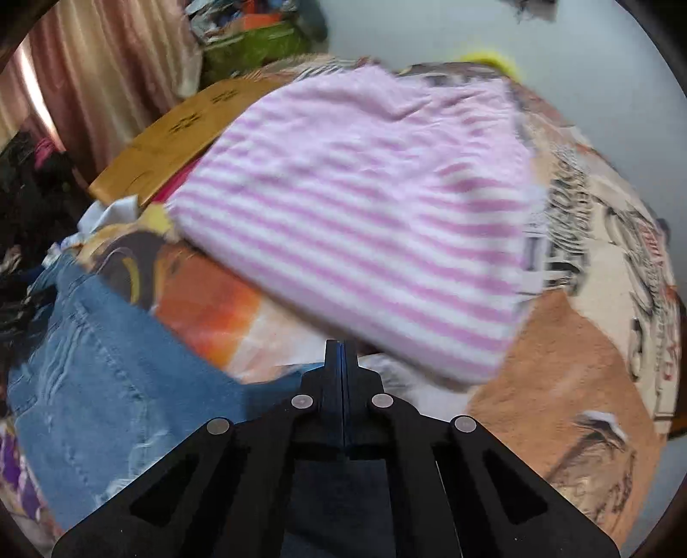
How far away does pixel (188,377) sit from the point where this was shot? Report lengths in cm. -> About 11.8 centimetres from the camera.
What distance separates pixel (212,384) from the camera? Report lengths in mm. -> I'd say 118 millimetres.
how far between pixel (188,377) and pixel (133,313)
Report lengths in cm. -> About 6.6 centimetres apart.
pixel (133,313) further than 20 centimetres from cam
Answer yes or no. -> no
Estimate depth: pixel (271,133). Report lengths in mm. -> Roughly 173 millimetres from the viewpoint.
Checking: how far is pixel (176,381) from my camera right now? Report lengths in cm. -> Roughly 11.6 centimetres.
